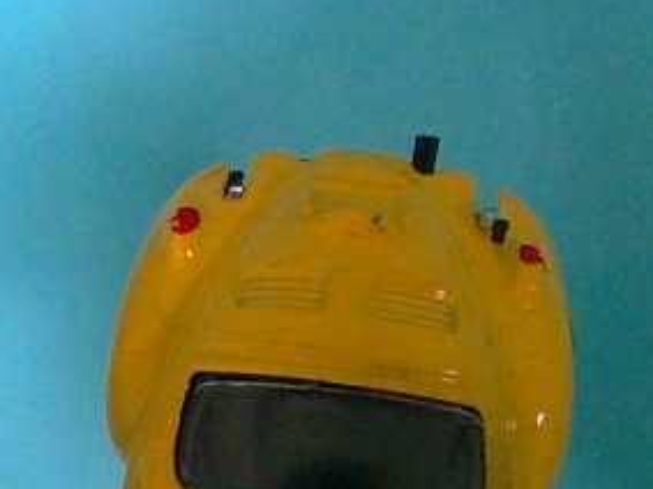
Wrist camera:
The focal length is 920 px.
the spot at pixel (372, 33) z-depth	16.6 centimeters.
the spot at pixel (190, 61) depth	17.1 centimeters.
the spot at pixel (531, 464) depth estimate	8.7 centimeters.
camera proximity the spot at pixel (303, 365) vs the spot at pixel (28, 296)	The spot at pixel (303, 365).
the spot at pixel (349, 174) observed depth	9.1 centimeters.
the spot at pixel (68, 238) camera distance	16.9 centimeters.
